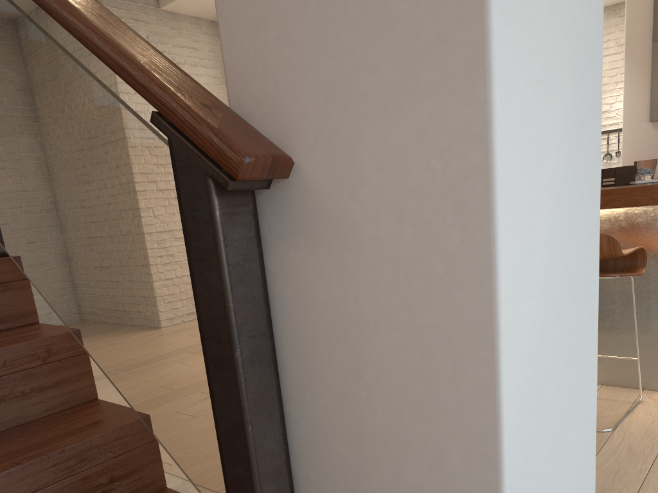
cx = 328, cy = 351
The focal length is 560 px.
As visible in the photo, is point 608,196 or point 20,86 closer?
point 20,86

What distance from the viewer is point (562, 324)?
35.0 inches

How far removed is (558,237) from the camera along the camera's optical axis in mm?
841

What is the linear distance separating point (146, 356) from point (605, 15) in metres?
7.32

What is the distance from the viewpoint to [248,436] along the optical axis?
0.94m

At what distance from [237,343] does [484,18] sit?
21.9 inches

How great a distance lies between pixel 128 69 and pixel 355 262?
0.47 m

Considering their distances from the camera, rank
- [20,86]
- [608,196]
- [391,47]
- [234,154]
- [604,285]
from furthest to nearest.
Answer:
[604,285], [608,196], [20,86], [234,154], [391,47]

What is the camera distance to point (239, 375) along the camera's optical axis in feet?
2.99

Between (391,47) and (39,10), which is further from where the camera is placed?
(39,10)

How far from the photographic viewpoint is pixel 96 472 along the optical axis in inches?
47.7

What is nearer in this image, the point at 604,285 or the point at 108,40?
the point at 108,40

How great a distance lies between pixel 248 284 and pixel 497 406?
0.43 metres

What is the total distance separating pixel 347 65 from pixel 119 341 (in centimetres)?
75

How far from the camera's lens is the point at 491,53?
63cm

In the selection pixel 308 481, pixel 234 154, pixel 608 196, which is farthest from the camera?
pixel 608 196

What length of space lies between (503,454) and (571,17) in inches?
24.9

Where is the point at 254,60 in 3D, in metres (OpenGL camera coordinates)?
(-0.11, 0.44, -0.84)

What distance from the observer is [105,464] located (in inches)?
48.3

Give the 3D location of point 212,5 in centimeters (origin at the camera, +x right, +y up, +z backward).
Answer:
(-105, 311, -504)

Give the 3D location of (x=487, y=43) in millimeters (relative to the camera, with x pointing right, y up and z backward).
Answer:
(177, 344, -627)

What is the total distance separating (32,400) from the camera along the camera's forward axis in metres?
1.34

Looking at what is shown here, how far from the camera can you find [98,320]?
124 centimetres
